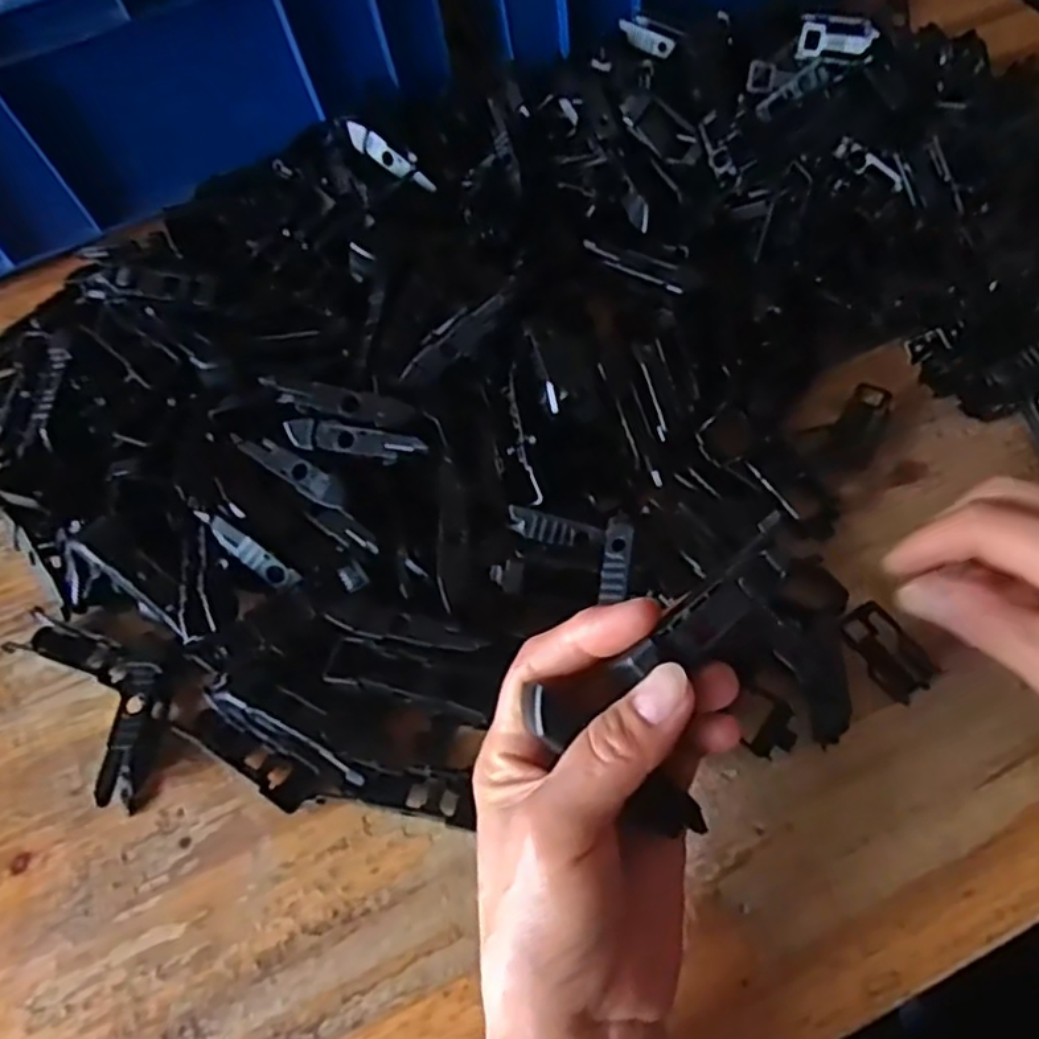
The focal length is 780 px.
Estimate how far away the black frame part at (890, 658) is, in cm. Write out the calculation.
Opposite edges: (849, 610), (925, 689)
Actual size ≈ 4.4 cm
Size in pixels = sqrt((925 - 849)^2 + (689 - 610)^2) = 110 px
Distance from the camera = focal length * actual size / size in pixels = 780 * 4.4 / 110 = 31.2 cm
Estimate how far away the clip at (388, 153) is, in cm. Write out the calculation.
Opposite edges: (344, 127), (436, 187)
Actual size ≈ 5.9 cm
Size in pixels = sqrt((436 - 344)^2 + (187 - 127)^2) = 110 px
Distance from the camera = focal length * actual size / size in pixels = 780 * 5.9 / 110 = 41.8 cm
